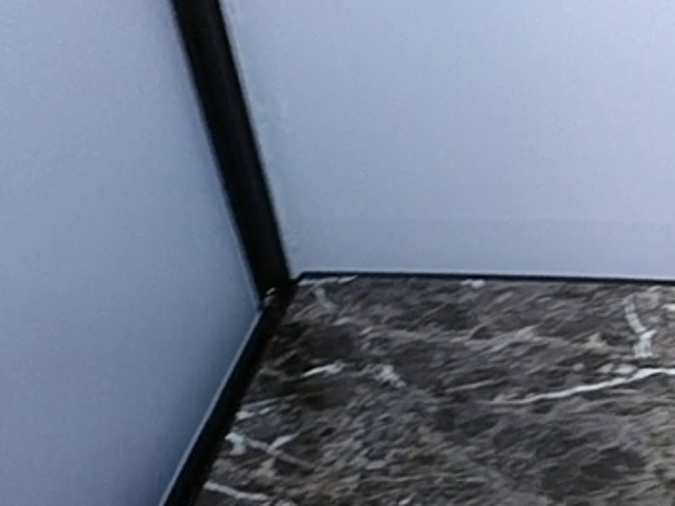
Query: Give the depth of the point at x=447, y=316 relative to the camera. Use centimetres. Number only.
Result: 50.9
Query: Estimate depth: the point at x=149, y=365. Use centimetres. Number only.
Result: 44.1
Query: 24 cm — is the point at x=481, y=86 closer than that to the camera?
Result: No.
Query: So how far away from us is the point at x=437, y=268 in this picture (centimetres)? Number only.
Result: 58.0
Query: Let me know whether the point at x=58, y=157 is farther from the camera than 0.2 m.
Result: Yes.
